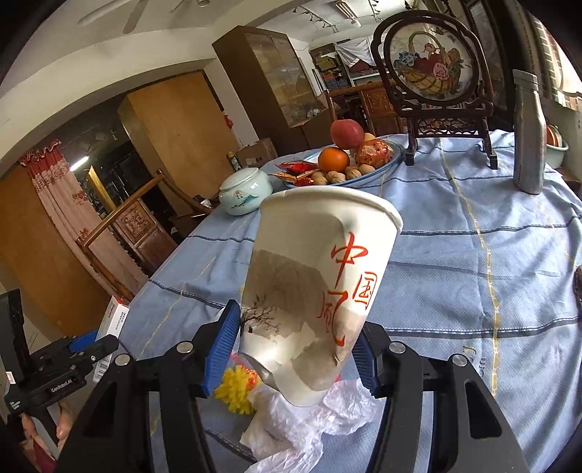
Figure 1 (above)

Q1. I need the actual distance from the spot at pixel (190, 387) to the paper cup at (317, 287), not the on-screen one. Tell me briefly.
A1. ~2.4 inches

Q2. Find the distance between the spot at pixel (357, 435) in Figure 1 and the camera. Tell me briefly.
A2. Depth: 5.1 inches.

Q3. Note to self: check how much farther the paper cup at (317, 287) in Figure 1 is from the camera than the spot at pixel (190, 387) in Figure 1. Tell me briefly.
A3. Roughly 1.2 inches farther from the camera.

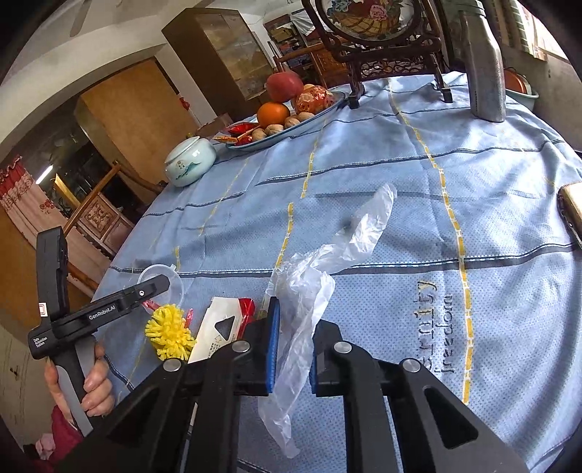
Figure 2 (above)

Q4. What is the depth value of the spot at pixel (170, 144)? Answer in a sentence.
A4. The camera is 74.3 inches from the spot at pixel (170, 144).

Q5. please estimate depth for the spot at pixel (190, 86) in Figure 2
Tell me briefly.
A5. 71.1 inches from the camera.

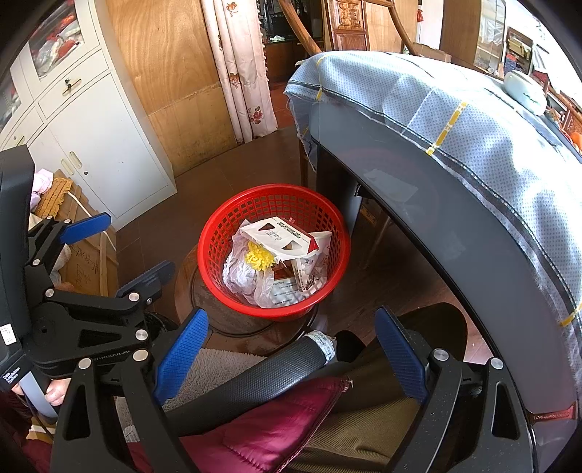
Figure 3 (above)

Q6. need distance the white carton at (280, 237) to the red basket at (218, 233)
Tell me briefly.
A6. approx 4.2 inches

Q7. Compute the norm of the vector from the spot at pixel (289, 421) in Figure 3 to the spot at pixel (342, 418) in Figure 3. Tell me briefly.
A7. 2.5 inches

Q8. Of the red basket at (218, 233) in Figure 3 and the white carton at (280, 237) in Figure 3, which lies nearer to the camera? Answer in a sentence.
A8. That's the white carton.

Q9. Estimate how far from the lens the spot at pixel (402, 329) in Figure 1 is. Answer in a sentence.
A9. I'd estimate 7.5 inches.

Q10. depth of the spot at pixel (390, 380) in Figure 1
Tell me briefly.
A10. About 2.5 inches.

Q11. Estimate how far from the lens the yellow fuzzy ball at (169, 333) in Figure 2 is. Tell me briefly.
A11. Looks like 6.1 inches.

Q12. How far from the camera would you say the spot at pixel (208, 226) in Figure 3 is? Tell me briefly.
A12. 12.1 inches from the camera.

